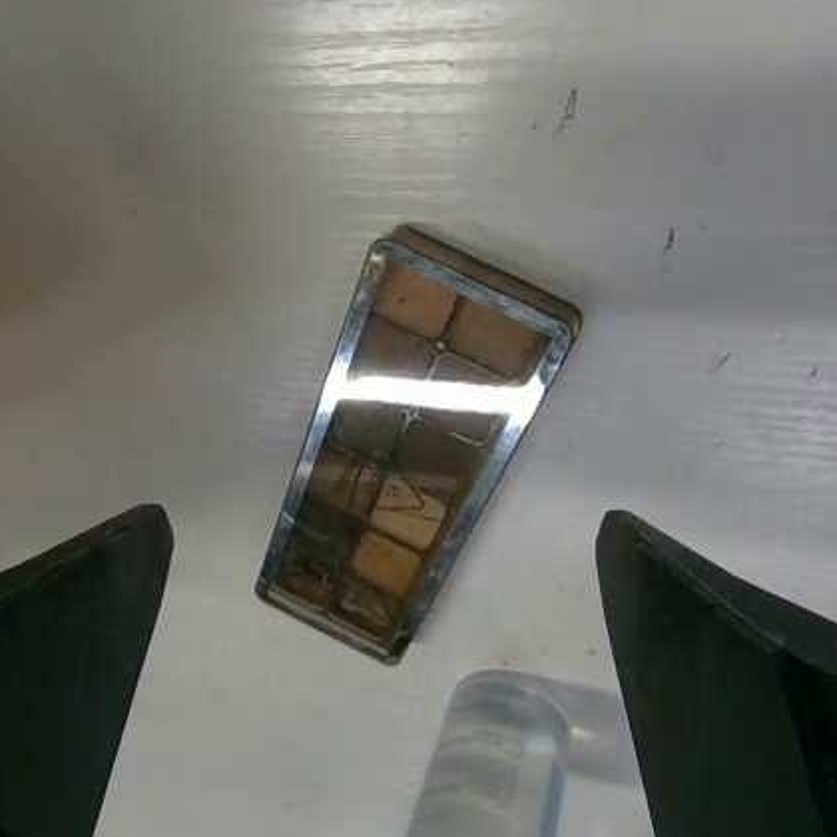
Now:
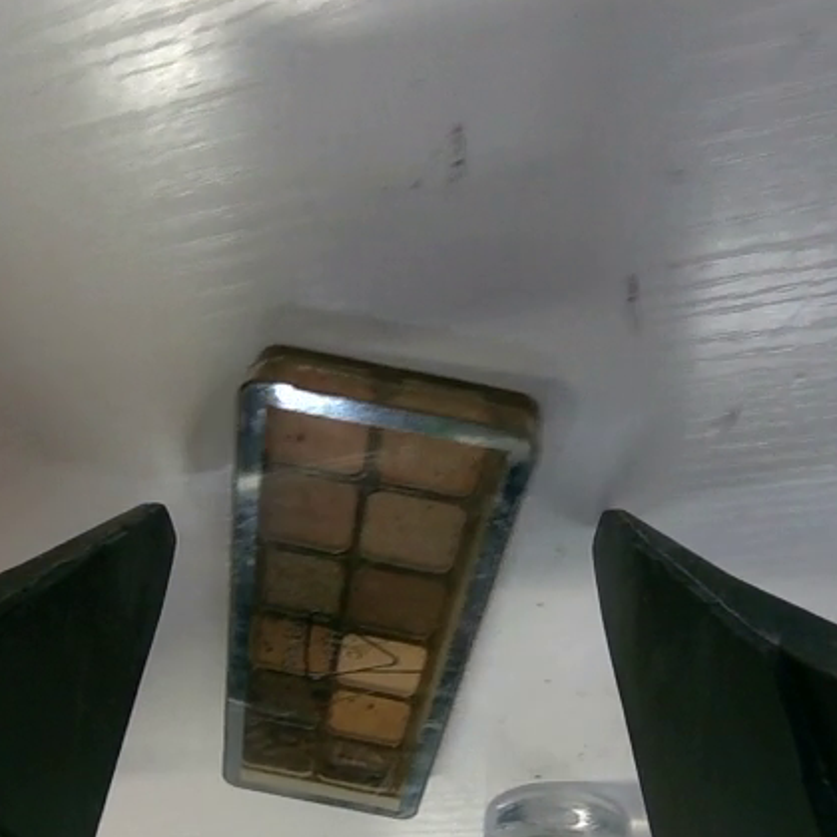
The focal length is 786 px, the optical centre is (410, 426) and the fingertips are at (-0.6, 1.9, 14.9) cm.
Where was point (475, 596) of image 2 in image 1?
[494, 471]
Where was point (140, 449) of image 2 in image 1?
[285, 280]
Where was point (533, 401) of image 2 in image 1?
[579, 311]
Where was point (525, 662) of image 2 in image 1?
[520, 545]
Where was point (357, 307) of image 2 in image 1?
[470, 210]
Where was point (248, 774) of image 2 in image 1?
[274, 593]
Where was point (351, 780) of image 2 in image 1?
[354, 624]
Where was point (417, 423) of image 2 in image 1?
[491, 298]
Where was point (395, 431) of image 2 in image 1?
[473, 302]
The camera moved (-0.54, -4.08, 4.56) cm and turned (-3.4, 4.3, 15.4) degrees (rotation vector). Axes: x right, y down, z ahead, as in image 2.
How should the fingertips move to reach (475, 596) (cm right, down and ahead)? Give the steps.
Same point in image 1: (494, 471)
Lens distortion: small
Corrected for the turn = (494, 471) rotated by (3.4, -4.3, -15.4) degrees = (438, 409)
Disparity in y = 409 - 596 = -187 px
Pixels from centre = 409 - 426 = -17 px
Depth = (focal length × move down - pixels from centre × move ahead) / disparity = (786 × (-4.08) - (-17) × 4.56) / (-187) = (-3206.88 - (-77.52)) / (-187) = -3129.36 / (-187) = 16.7 cm
Right of the camera = (x - centre x) × depth / focal length = (475 - 410) × 16.7 / 786 = 1.4 cm
Down from the camera = (y - centre y) × depth / focal length = (596 - 426) × 16.7 / 786 = 3.6 cm
Offset = (right, down, depth) - fingertips = (1.4, 3.6, 16.7) - (-0.6, 1.9, 14.9) = (2.0, 1.7, 1.8) cm
Between the fingers? no
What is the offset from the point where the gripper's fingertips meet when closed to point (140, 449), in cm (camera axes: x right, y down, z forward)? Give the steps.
Same point in image 1: (285, 280)
Lens distortion: small
Corrected for the turn = (285, 280) rotated by (3.4, -4.3, -15.4) degrees = (181, 277)
Disparity in y = 277 - 449 = -172 px
Pixels from centre = 277 - 426 = -149 px
Depth = (focal length × move down - pixels from centre × move ahead) / disparity = (786 × (-4.08) - (-149) × 4.56) / (-172) = (-3206.88 - (-679.44)) / (-172) = -2527.44 / (-172) = 14.7 cm
Right of the camera = (x - centre x) × depth / focal length = (140 - 410) × 14.7 / 786 = -5.0 cm
Down from the camera = (y - centre y) × depth / focal length = (449 - 426) × 14.7 / 786 = 0.4 cm
Offset = (right, down, depth) - fingertips = (-5.0, 0.4, 14.7) - (-0.6, 1.9, 14.9) = (-4.4, -1.5, -0.2) cm
Between the fingers? maybe
